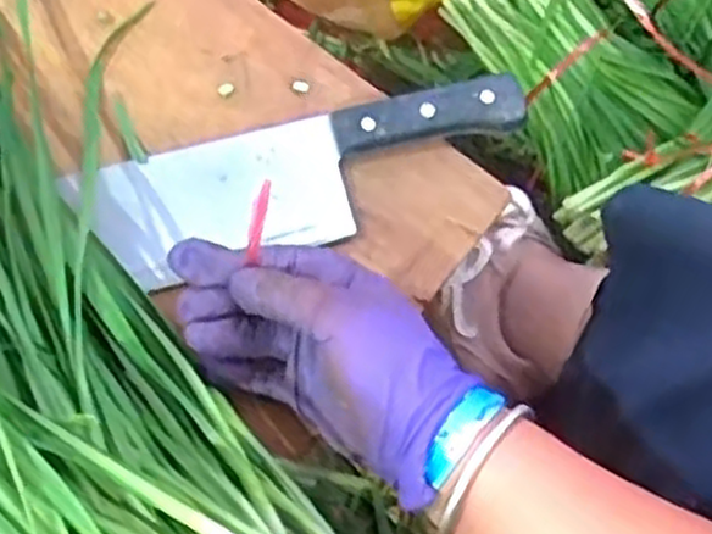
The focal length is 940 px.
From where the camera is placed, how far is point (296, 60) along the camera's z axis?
1.685 ft

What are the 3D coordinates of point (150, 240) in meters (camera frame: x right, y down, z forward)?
(-0.105, -0.013, 0.474)

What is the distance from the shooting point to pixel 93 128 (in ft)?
1.581

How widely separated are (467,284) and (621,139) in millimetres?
150

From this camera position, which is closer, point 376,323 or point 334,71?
point 376,323

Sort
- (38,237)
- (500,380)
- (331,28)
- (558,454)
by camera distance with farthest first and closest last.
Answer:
1. (331,28)
2. (500,380)
3. (38,237)
4. (558,454)

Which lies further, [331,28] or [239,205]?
[331,28]

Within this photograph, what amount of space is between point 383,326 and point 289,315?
0.133 feet

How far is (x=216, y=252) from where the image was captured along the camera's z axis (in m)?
0.424

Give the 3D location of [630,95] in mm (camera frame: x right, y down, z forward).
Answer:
(197, -123, 685)

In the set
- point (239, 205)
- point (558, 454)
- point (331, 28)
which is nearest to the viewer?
point (558, 454)

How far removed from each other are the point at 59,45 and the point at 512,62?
34.3cm

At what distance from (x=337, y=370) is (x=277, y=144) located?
147mm

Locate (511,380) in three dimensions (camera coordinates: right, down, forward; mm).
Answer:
(110, 81, 673)

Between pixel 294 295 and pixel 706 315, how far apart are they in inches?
8.06

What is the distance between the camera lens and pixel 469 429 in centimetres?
37.7

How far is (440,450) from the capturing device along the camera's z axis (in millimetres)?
379

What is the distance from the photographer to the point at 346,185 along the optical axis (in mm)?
488

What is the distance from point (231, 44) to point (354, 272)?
0.168 meters

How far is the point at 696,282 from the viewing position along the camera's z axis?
0.474 metres

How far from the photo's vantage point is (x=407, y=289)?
1.580 ft

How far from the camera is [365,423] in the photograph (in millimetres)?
394
